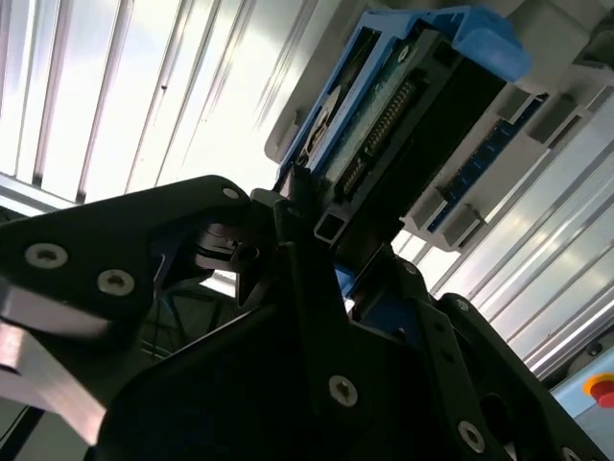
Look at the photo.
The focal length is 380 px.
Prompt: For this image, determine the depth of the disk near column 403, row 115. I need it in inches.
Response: Approx. 4.1 in.

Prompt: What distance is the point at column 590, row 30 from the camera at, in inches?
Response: Approx. 10.8 in.

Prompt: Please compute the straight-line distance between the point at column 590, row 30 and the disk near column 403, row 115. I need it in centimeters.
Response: Approx. 27.2 cm.

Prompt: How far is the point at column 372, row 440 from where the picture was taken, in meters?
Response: Approx. 0.065 m.

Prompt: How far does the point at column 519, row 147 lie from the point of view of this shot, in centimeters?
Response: Approx. 31.8 cm.

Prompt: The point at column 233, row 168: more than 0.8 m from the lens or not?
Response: Nope.

